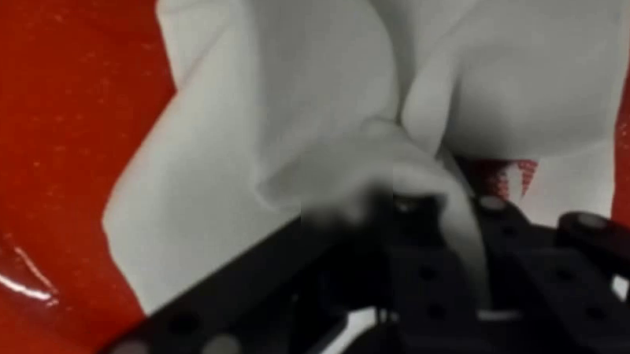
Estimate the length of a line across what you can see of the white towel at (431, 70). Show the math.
Actual size ≈ 13.3 cm
Endpoints: (172, 70), (624, 70)
Size in pixels = 624 - 172 = 452 px
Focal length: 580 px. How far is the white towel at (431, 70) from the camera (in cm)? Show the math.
Distance = focal length * actual size / size in pixels = 580 * 13.3 / 452 = 17.1 cm
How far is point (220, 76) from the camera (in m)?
0.160
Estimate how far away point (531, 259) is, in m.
0.102
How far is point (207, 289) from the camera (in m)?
0.099
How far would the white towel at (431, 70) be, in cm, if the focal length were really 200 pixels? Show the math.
Distance = focal length * actual size / size in pixels = 200 * 13.3 / 452 = 5.9 cm
